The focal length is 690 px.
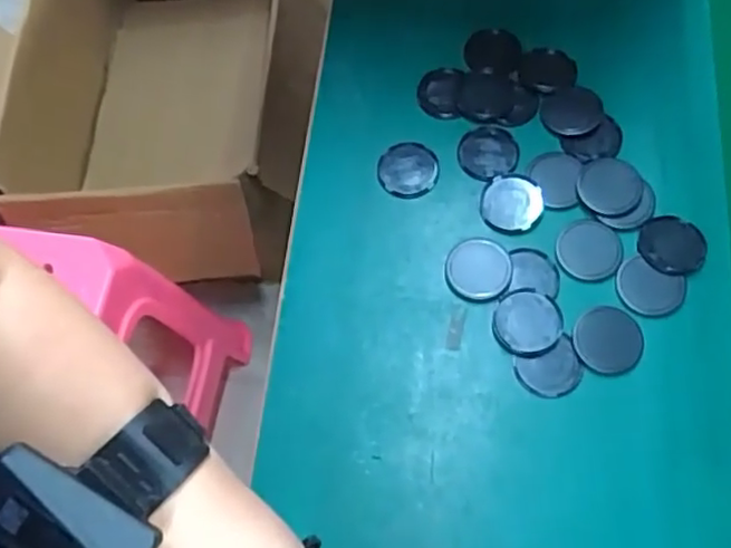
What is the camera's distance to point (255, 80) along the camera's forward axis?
47.51 inches

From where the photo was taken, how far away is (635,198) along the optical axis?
0.553m

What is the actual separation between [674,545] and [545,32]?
0.446m

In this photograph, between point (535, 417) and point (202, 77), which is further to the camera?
point (202, 77)

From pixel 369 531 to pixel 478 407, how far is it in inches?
4.55

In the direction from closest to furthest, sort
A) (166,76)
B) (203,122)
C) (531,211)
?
(531,211), (203,122), (166,76)

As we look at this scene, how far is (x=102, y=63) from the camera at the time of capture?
4.331 ft

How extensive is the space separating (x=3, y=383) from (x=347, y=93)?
0.404 metres

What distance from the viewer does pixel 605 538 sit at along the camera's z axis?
0.478 metres

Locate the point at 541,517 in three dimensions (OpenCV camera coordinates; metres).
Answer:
(0.123, 0.169, 0.475)

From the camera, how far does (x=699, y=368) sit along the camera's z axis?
49.8cm

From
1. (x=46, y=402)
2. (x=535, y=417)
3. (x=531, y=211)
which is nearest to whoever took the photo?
(x=46, y=402)

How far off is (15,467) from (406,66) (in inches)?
18.39

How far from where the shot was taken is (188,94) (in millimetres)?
1309

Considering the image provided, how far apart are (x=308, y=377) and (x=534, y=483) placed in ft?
0.587

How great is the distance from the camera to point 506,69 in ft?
2.009

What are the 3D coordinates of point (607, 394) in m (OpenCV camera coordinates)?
(0.177, 0.088, 0.498)

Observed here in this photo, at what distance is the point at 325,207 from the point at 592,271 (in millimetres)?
220

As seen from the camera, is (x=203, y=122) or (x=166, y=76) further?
(x=166, y=76)

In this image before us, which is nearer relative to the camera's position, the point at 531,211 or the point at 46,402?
the point at 46,402

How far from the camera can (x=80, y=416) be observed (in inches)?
11.79

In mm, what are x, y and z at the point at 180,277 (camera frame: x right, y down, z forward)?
(-299, 5, 1134)

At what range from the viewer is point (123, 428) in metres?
0.301
